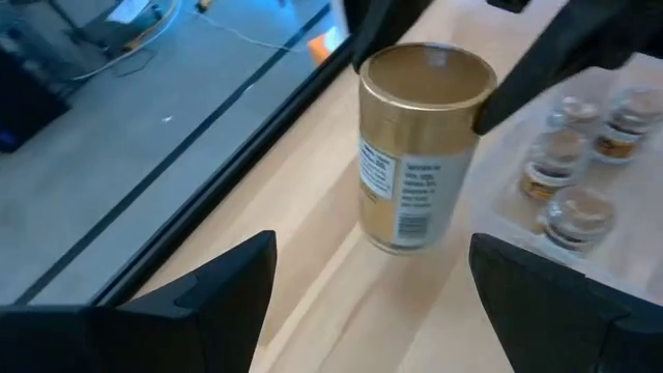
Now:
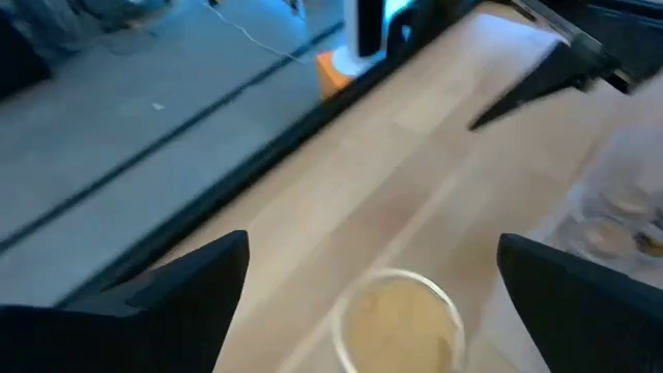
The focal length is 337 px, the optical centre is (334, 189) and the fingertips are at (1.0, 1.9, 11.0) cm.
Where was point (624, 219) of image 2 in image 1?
[583, 124]
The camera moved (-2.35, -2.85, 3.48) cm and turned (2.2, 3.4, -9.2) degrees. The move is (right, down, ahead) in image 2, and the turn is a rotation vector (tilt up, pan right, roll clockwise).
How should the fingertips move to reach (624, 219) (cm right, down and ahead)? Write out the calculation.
Match in image 1: (583, 124)
Lens distortion: small
With the camera's turn undone = (583, 124) rotated by (-2.2, -3.4, 9.2) degrees = (558, 177)
Shift in x = 558 − 624 = -66 px
Pixels from centre = 558 − 334 = 224 px
Depth = (focal length × move right − pixels from centre × move ahead) ÷ shift = (337 × (-2.35) − 224 × 3.48) ÷ (-66) = (-791.95 − 779.52) ÷ (-66) = -1571.47 ÷ (-66) = 23.8 cm
Right of the camera ≈ 20.8 cm
Down from the camera ≈ 2.1 cm
From the fingertips = (right, down, depth) − fingertips = (20.8, 2.1, 23.8) − (1.0, 1.9, 11.0) = (19.8, 0.2, 12.8) cm
Would the fingertips close on that exact spot? no
